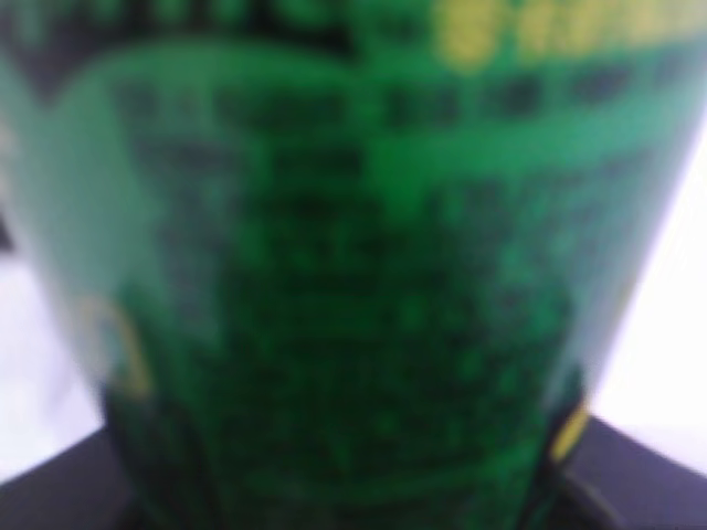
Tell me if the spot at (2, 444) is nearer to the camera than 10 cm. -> No
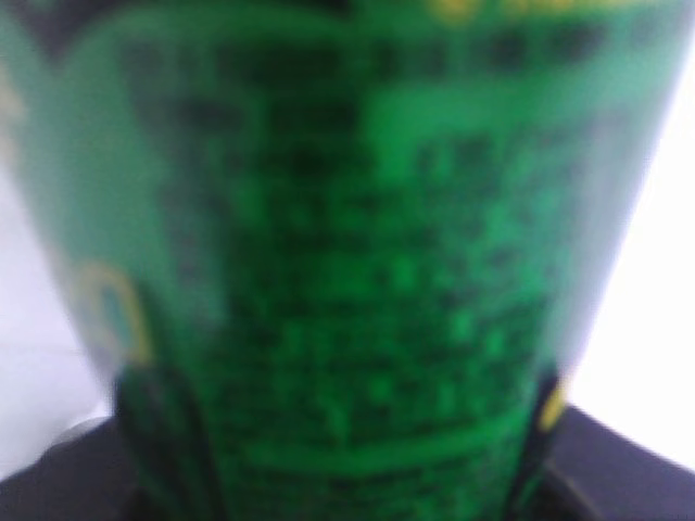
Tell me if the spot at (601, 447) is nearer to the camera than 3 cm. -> No
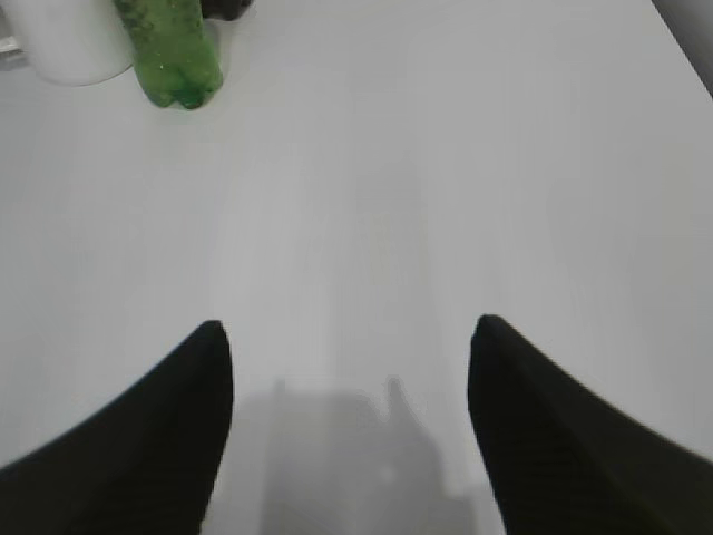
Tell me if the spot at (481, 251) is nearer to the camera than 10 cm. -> No
